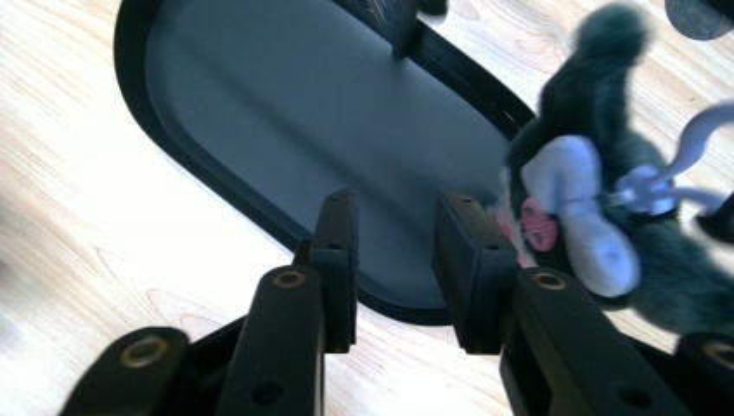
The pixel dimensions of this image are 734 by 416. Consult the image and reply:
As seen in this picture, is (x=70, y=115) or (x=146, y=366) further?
(x=70, y=115)

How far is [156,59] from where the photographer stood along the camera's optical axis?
255mm

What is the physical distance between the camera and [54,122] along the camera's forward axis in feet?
0.854

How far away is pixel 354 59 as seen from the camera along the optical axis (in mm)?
249

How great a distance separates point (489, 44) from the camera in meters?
0.250

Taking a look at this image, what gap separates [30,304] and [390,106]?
28.7 centimetres

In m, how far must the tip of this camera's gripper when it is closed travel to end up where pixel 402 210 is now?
0.139

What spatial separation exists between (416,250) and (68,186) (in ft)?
0.805

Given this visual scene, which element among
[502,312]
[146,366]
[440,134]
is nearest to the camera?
[146,366]

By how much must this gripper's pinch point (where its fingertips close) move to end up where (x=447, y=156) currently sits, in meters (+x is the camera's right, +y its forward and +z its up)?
(0.045, 0.136, 0.040)

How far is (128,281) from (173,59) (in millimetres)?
156

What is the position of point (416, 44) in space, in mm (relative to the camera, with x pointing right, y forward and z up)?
(33, 245, 107)

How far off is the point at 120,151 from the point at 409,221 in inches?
8.06

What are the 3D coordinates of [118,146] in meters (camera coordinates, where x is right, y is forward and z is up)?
(-0.171, 0.259, 0.042)

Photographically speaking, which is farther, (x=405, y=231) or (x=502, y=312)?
(x=405, y=231)

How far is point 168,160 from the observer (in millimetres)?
257

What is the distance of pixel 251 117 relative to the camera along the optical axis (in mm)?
253

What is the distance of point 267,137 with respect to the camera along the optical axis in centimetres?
25.3

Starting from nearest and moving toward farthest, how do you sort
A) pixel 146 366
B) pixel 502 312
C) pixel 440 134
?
pixel 146 366, pixel 502 312, pixel 440 134

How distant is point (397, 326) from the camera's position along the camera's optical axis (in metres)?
0.254

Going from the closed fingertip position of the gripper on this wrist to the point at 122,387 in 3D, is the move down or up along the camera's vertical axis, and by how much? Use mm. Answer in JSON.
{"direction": "down", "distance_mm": 17}

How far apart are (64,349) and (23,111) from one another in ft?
0.554

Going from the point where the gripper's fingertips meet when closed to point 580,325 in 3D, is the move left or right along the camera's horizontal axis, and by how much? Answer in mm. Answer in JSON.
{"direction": "right", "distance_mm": 25}

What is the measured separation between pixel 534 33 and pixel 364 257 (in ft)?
0.613

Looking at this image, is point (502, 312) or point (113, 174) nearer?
point (502, 312)

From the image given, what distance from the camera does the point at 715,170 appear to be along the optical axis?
0.805ft

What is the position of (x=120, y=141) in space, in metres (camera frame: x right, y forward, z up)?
(-0.170, 0.259, 0.046)
